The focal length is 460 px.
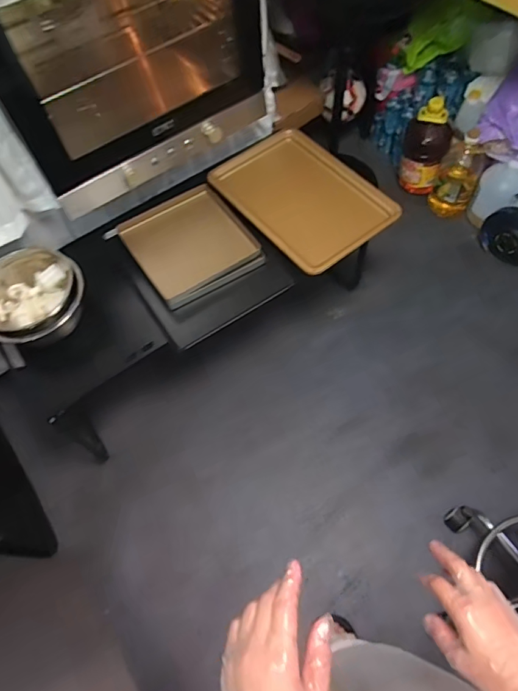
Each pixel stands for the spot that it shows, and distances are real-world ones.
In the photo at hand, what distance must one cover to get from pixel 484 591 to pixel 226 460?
1.065 meters

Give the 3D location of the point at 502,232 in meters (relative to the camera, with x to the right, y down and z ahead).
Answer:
(0.950, -0.441, 1.798)

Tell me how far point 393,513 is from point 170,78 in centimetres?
178.3

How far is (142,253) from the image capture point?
3.898 feet

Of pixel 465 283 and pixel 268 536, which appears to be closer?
pixel 268 536

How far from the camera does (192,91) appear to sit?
1.528 metres

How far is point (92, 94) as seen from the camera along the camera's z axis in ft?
6.313

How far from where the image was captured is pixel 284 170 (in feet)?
4.782

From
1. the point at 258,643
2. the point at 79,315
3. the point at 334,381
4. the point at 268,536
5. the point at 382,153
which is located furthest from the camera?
the point at 382,153

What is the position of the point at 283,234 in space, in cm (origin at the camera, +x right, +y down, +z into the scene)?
(7.0, -31.3, 130.3)

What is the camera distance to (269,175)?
1.441 metres

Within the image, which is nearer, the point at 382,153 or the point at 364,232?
the point at 364,232

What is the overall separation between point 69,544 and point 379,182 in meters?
1.913

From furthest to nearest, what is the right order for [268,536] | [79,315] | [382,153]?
[382,153] → [268,536] → [79,315]

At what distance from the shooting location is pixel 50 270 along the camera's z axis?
116.3cm

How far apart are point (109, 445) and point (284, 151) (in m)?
1.094

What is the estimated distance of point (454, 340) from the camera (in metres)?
1.729

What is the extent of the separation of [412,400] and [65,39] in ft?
5.892

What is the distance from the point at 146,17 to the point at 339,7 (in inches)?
27.85

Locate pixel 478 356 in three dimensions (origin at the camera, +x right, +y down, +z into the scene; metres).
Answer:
(0.806, 0.039, 1.694)

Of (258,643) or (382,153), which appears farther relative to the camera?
(382,153)

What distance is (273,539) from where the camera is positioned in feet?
4.404

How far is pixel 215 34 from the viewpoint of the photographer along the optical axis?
1195 millimetres
